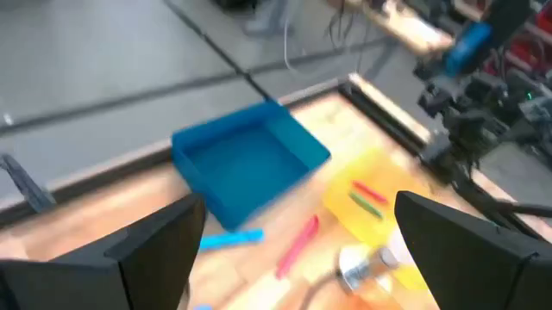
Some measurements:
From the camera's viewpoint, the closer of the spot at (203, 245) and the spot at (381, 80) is the spot at (203, 245).
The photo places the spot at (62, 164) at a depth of 4.4 feet.
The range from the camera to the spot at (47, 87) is 5.2 feet.
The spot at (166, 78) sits 6.5 feet from the camera.
